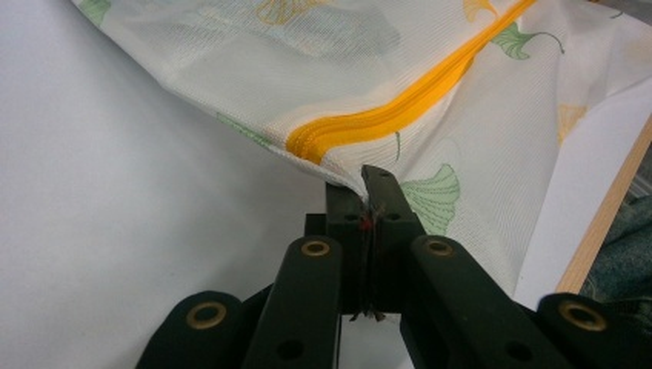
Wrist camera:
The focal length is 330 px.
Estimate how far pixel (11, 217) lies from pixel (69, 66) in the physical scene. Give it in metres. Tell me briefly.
0.077 metres or so.
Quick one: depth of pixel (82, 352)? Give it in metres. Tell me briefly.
About 0.109 metres.
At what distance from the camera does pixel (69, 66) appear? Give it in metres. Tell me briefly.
Around 0.159 metres.
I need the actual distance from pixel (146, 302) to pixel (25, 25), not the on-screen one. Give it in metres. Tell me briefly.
Approximately 0.155 metres.
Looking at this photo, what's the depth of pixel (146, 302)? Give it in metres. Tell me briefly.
Pixel (146, 302) sits about 0.119 metres away.
